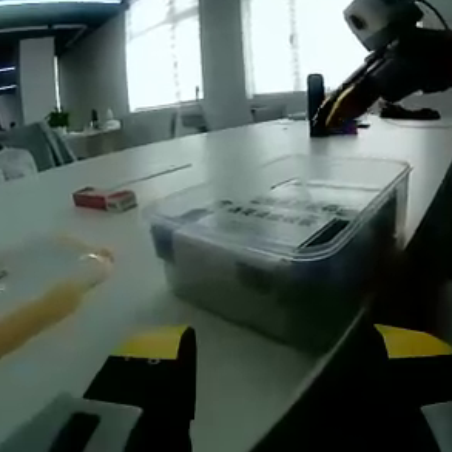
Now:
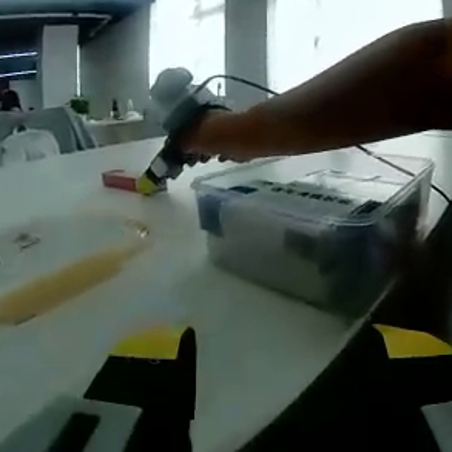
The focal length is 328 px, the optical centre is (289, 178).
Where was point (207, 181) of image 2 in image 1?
[164, 204]
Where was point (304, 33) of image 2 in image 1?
[279, 31]
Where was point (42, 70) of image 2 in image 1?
[21, 84]
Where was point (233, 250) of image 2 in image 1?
[189, 282]
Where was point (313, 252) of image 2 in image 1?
[270, 286]
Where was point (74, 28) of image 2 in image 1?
[51, 40]
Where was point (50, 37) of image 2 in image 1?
[27, 51]
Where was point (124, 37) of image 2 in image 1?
[100, 46]
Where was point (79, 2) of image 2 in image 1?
[54, 13]
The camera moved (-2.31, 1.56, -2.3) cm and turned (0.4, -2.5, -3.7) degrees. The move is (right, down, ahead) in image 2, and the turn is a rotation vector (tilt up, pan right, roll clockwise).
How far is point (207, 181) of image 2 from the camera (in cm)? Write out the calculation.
Same point in image 1: (164, 204)
Lens distortion: too large to triangulate
Depth by eye ≈ 28.6 cm
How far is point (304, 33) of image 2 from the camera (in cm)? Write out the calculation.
Same point in image 1: (279, 31)
Lens distortion: too large to triangulate
Depth by eye ≈ 287.5 cm
